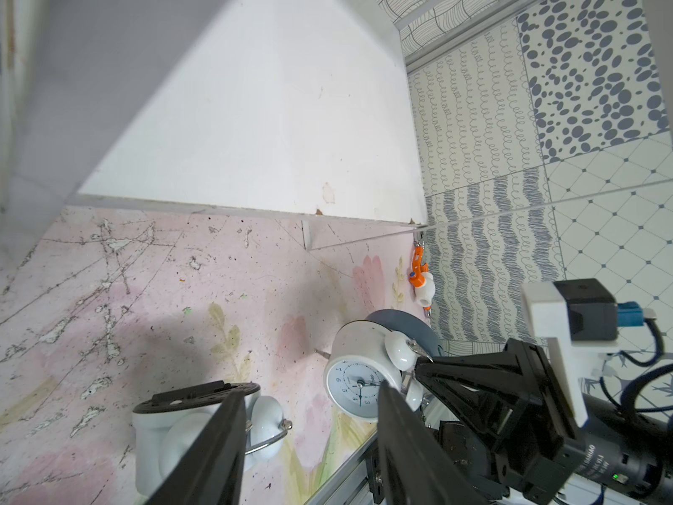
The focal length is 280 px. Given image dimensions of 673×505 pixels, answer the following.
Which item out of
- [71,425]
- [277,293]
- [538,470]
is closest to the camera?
[71,425]

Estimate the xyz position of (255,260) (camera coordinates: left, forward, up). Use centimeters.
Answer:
(9.3, 31.4, -0.8)

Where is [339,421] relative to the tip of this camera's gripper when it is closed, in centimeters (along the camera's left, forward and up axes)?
(-0.9, 29.7, -16.7)

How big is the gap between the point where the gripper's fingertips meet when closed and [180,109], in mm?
108

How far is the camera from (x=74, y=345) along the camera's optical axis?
0.181 metres

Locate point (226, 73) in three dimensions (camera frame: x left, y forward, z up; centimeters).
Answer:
(4.7, 11.5, 7.2)

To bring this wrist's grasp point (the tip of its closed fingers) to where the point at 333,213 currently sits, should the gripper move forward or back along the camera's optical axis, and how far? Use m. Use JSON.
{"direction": "forward", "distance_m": 0.069}

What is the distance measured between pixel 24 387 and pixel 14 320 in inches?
1.54

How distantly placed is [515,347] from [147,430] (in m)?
0.299

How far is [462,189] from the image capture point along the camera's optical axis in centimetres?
73.2

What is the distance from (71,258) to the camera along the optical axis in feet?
0.605

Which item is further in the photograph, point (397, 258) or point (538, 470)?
point (397, 258)

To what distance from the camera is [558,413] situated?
221 mm

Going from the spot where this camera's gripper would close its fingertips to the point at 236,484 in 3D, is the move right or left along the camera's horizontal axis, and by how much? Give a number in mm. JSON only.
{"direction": "left", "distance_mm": 21}

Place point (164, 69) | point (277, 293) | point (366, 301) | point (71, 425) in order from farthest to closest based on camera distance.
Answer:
point (366, 301), point (277, 293), point (71, 425), point (164, 69)

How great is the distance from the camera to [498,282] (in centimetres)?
69.3

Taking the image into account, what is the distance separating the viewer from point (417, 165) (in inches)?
11.29

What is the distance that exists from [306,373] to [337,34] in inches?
12.93

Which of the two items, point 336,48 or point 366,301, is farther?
point 366,301

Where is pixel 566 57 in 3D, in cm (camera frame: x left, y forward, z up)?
(-46.0, 60.5, 36.9)

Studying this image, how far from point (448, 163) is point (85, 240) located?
75.7 centimetres

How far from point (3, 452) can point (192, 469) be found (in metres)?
0.195

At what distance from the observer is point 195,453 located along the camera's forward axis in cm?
6.5

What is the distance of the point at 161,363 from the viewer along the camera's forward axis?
22.4cm

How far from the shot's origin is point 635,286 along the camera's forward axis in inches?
22.12

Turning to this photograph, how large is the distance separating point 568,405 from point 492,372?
0.156 feet

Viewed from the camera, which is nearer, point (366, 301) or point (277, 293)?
point (277, 293)
